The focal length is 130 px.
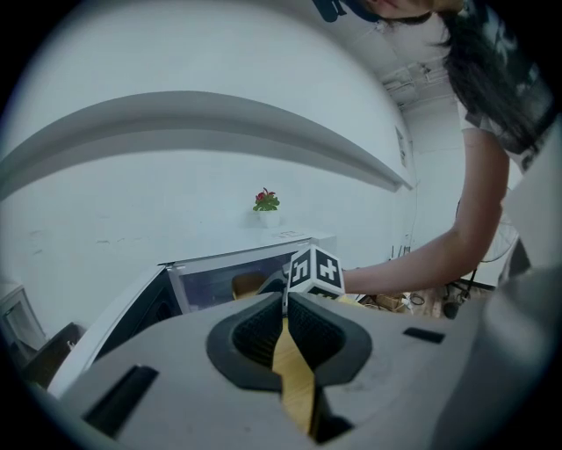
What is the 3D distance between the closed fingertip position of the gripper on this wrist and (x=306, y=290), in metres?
0.06

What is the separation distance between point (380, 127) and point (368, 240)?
114.5cm

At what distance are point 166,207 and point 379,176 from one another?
1.78 metres

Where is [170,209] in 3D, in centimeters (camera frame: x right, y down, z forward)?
(-43.9, -6.0, 43.2)

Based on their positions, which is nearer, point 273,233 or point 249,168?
point 273,233

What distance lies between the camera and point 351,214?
0.98 metres

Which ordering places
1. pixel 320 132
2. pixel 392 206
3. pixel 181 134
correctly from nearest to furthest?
pixel 181 134 → pixel 320 132 → pixel 392 206

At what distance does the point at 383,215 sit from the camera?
4.312 ft

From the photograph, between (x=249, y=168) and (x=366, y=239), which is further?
(x=366, y=239)

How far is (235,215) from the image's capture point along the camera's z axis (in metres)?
0.56

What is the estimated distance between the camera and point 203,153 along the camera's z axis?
1.534ft

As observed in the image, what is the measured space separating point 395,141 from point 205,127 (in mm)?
1971

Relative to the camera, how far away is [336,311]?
0.07m

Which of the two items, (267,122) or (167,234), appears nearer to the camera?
(167,234)

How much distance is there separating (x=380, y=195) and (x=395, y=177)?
419 mm

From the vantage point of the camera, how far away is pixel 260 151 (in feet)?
1.92

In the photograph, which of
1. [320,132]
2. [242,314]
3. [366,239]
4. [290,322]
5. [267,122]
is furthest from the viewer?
[366,239]

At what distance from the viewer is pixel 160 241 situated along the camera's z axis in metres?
0.42

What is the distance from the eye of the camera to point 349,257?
3.357ft

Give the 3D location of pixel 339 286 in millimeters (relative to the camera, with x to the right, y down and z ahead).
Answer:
(84, 90, 176)

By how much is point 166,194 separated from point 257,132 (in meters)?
0.50

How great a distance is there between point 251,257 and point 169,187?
1.505 feet

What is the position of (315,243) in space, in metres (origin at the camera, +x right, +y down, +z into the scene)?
(0.092, 0.050, 0.354)

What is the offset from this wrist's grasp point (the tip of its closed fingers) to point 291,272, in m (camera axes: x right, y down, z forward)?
(0.007, 0.024, 0.101)

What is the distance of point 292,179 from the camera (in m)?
0.69

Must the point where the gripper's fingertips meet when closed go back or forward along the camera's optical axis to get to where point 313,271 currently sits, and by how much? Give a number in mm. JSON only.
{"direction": "forward", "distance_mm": 57}

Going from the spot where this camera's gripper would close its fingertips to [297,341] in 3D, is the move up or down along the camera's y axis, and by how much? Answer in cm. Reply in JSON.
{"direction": "down", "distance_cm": 3.7}
